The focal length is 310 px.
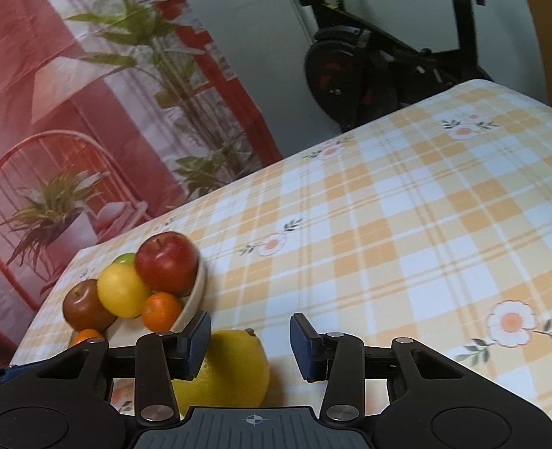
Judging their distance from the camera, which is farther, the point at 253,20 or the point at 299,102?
the point at 299,102

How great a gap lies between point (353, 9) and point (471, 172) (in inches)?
52.19

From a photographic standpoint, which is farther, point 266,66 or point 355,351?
point 266,66

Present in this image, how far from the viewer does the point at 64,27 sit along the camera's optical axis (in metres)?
0.56

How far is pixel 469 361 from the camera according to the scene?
0.425ft

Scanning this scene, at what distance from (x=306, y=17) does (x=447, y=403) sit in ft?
5.56

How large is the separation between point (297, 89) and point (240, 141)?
63.6cm

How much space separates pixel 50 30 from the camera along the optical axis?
54.0 cm

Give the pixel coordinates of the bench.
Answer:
[413, 222]

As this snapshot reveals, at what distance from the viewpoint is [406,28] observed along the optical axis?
1.05m

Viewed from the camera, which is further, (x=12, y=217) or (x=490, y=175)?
(x=12, y=217)

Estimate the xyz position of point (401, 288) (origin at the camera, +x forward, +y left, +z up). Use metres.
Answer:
(0.189, -0.081, -0.040)

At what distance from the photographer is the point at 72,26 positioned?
581mm

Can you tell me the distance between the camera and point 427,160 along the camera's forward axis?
0.907ft

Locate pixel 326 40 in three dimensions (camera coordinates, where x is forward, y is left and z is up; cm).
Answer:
(108.9, -21.0, 72.9)

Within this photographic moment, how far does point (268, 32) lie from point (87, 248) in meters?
1.23

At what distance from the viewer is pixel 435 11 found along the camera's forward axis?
0.89m

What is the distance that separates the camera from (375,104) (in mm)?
1183
